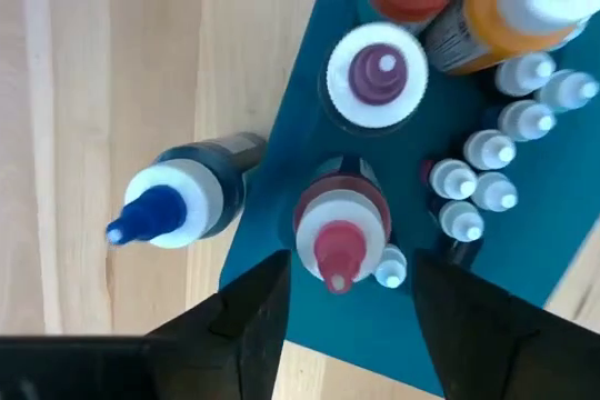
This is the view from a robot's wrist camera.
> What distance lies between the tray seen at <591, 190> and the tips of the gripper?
My estimate: 4.7 in.
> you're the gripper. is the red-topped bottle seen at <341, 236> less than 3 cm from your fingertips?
Yes
